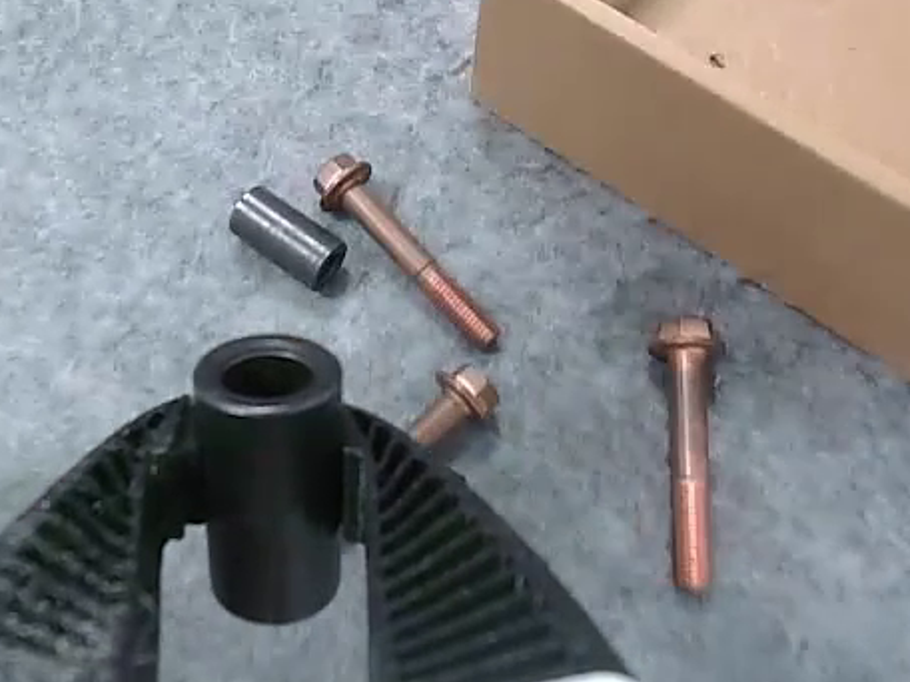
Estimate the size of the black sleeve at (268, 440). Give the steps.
True size: about 4.3 cm
Endpoints: (265, 623), (271, 336)
Apparent size = sqrt((271 - 265)^2 + (623 - 336)^2) = 287 px
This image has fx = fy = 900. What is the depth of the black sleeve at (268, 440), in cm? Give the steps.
Distance from the camera = focal length * true size / apparent size = 900 * 4.3 / 287 = 13.5 cm
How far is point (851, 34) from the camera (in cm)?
29.0
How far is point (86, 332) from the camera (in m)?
0.279
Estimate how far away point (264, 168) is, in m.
0.294
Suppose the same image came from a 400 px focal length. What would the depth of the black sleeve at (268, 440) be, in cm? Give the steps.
Distance from the camera = focal length * true size / apparent size = 400 * 4.3 / 287 = 6.0 cm
